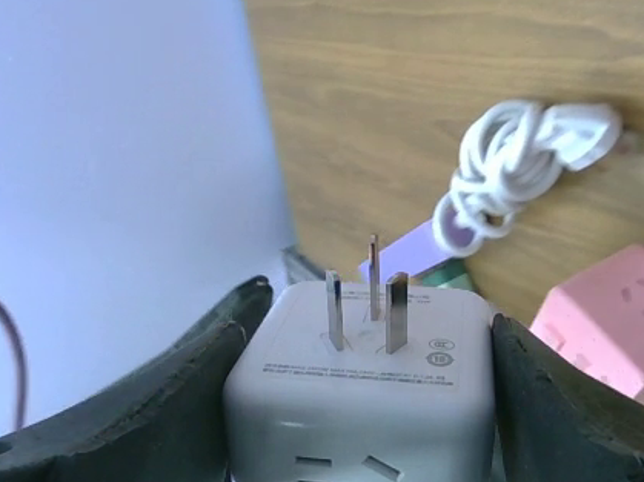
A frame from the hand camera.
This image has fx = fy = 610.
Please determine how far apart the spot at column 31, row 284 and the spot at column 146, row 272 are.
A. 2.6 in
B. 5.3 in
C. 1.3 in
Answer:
B
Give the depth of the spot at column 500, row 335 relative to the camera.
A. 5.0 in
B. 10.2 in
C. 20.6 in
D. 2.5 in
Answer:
A
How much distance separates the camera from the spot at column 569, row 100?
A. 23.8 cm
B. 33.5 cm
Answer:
B
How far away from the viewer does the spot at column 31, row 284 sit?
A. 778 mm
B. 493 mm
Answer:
A
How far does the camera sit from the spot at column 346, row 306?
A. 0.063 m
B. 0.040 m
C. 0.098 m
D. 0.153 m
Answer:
D
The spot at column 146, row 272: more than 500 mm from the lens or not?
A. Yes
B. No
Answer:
A
